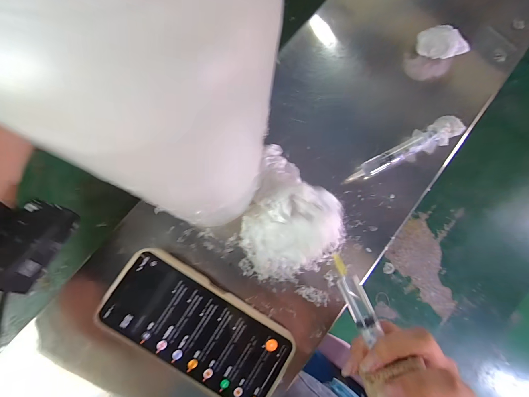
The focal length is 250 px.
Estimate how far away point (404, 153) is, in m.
0.265
